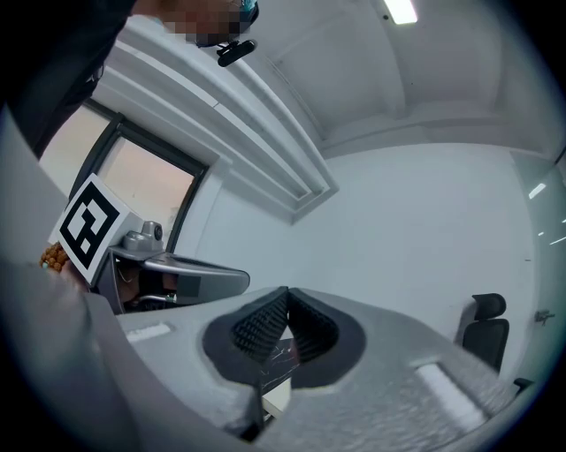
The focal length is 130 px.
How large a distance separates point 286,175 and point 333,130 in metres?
1.464

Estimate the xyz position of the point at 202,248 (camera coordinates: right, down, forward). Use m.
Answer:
(-0.635, 0.206, 0.926)

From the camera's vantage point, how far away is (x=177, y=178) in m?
0.953

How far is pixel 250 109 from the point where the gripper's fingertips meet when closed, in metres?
1.082

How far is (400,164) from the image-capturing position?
1.058 m

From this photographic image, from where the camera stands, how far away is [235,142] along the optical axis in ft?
3.601

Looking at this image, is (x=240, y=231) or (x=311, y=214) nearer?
(x=240, y=231)

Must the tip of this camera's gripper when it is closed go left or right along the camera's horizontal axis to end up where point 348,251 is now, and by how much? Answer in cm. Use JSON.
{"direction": "right", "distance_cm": 59.0}

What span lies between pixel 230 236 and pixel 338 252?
99.1cm

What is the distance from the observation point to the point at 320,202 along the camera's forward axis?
1550 millimetres

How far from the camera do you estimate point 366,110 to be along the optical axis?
153.1cm

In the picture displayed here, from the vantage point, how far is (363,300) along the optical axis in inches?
34.73

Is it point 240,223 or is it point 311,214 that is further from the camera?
point 311,214

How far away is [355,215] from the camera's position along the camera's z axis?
121.2 cm

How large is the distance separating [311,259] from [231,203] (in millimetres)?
951

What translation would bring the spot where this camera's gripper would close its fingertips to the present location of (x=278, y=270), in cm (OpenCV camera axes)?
(-6.7, 51.0, 138.2)

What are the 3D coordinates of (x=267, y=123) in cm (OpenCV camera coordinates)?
(-12.8, -74.4, 86.8)

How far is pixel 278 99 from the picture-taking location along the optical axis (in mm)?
660

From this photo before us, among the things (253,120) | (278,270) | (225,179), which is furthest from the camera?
(278,270)

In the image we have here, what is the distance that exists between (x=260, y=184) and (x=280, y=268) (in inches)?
38.01

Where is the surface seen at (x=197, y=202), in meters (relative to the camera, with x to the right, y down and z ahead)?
(-0.638, -0.142, 0.877)

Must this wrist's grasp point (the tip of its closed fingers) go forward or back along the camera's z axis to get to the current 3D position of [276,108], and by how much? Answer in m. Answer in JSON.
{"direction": "forward", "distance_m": 0.591}

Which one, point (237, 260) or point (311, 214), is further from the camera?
point (311, 214)

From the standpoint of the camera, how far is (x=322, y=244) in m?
1.324

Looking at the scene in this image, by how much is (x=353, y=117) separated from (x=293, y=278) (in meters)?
2.554

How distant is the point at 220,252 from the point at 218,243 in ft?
0.279

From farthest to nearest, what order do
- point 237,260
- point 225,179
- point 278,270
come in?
point 278,270
point 237,260
point 225,179
